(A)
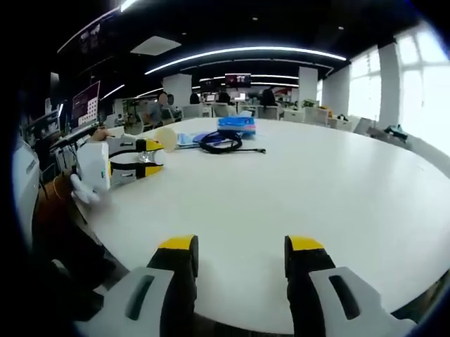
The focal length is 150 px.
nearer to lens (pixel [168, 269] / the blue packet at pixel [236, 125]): Pixel [168, 269].
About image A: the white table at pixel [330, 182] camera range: 247 mm.
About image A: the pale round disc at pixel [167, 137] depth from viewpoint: 384 mm.
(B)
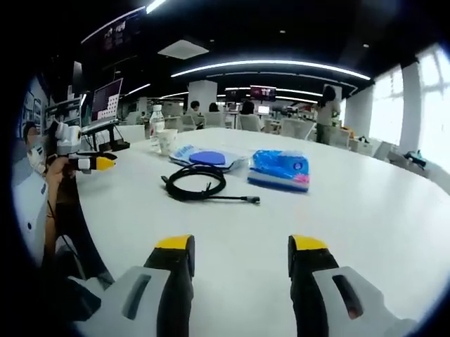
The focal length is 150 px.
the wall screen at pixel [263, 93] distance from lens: 3250 mm.
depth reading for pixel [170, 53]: 2802 mm.
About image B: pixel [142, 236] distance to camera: 152 mm.
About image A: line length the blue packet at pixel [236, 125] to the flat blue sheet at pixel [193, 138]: 156 mm.
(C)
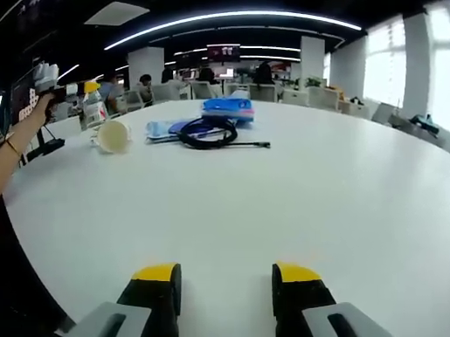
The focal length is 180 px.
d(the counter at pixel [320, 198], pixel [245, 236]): 117 mm.
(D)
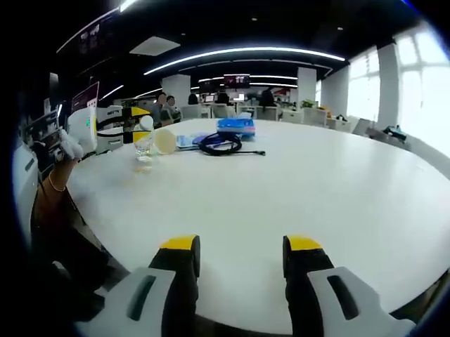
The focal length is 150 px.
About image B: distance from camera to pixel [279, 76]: 4988 mm.
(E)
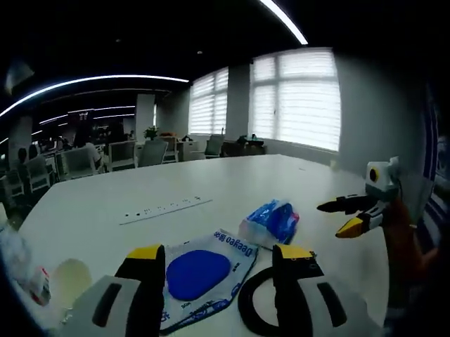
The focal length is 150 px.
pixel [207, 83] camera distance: 3755 mm.
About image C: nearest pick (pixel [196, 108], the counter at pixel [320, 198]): The counter at pixel [320, 198].
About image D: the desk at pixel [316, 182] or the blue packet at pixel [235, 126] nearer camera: The desk.
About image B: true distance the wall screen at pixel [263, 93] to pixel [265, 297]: 3809 mm.
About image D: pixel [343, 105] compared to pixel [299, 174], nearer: Pixel [299, 174].
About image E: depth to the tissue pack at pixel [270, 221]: 283 mm.
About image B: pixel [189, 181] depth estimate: 311 mm.
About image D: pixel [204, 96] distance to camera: 4197 mm.
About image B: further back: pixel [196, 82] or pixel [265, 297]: Pixel [196, 82].
